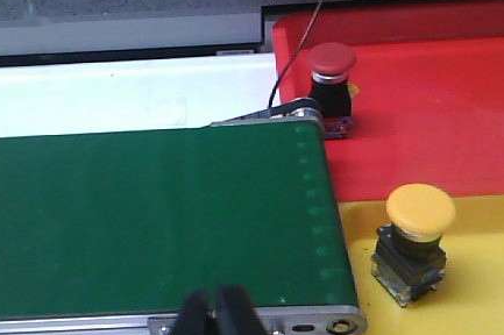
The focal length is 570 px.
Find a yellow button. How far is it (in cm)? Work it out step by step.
Position in the image: (420, 208)
Edges: (399, 187), (442, 231)
Apparent size = √((442 - 399)² + (231 - 187)²) = 62 px
True size ≈ 3.5 cm
Distance = focal length · true size / apparent size = 570 · 3.5 / 62 = 32.2 cm
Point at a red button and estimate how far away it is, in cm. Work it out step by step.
Position in the image: (331, 59)
Edges: (309, 59), (355, 59)
Apparent size = 355 - 309 = 46 px
True size ≈ 3.5 cm
Distance = focal length · true size / apparent size = 570 · 3.5 / 46 = 43.4 cm
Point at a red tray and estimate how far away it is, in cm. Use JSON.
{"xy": [470, 102], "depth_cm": 50.6}
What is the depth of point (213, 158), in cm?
38.1
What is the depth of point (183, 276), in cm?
31.9
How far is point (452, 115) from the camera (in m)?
0.50
